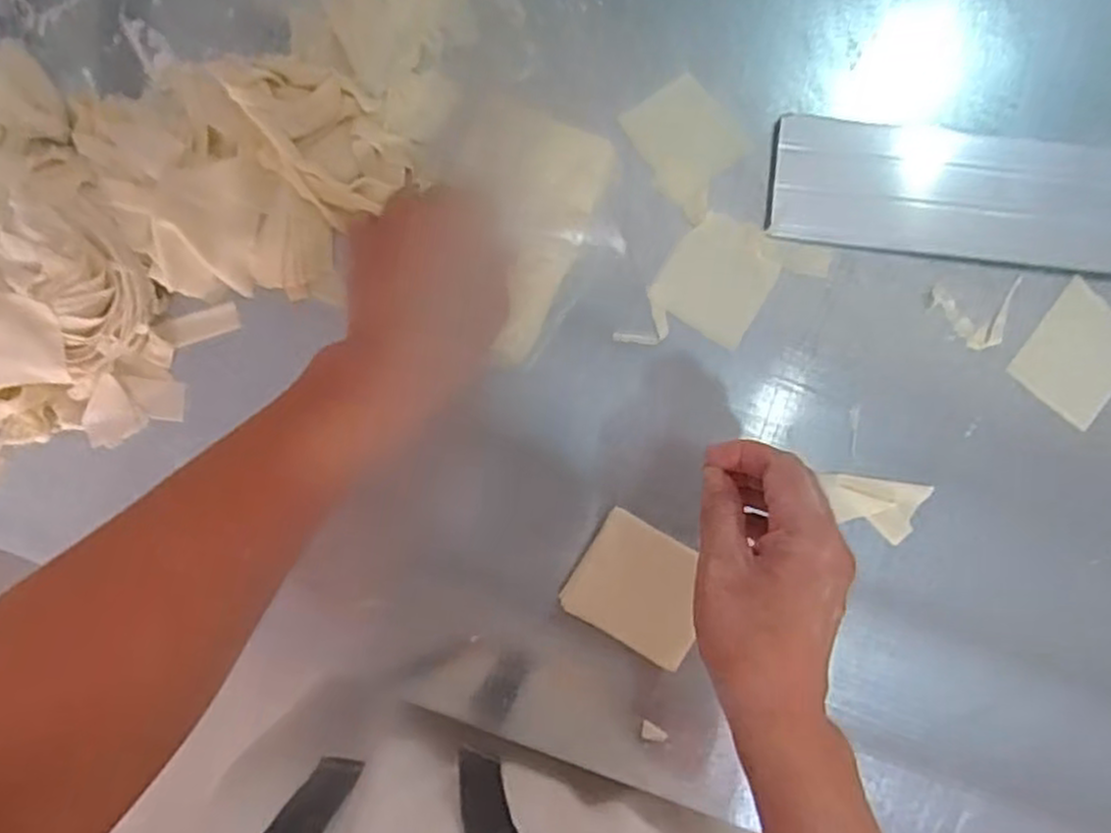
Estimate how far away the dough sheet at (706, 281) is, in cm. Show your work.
Endpoints: (748, 225), (688, 326)
Physical size ≈ 8.4 cm
Size in the image = √((748 − 688)² + (326 − 225)²) = 117 px
Focal length ≈ 770 px
Distance from the camera = focal length × physical size ÷ size in the image = 770 × 8.4 ÷ 117 = 55.3 cm
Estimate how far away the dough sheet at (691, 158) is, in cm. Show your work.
Endpoints: (628, 109), (701, 221)
Physical size ≈ 9.7 cm
Size in the image = √((701 − 628)² + (221 − 109)²) = 134 px
Distance from the camera = focal length × physical size ÷ size in the image = 770 × 9.7 ÷ 134 = 55.7 cm
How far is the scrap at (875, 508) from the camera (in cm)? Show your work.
Endpoints: (817, 476), (933, 492)
Physical size ≈ 8.5 cm
Size in the image = √((933 − 817)² + (492 − 476)²) = 117 px
Distance from the camera = focal length × physical size ÷ size in the image = 770 × 8.5 ÷ 117 = 55.9 cm
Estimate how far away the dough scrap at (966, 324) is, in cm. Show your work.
Endpoints: (928, 293), (1015, 293)
Physical size ≈ 6.4 cm
Size in the image = 1015 − 928 = 87 px
Distance from the camera = focal length × physical size ÷ size in the image = 770 × 6.4 ÷ 87 = 56.6 cm
